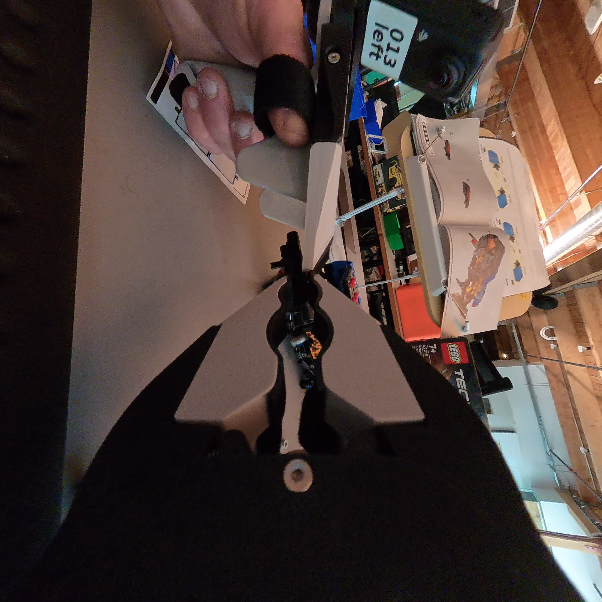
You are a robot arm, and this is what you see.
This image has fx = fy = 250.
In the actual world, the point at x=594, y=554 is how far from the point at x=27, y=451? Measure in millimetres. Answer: 8048 mm
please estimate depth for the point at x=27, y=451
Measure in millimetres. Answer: 86 mm
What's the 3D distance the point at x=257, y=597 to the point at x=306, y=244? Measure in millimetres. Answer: 123 mm
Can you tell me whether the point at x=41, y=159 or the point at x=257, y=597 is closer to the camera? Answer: the point at x=257, y=597
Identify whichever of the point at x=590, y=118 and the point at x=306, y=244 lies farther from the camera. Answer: the point at x=590, y=118
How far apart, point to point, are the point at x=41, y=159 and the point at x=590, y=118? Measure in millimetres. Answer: 5941 mm
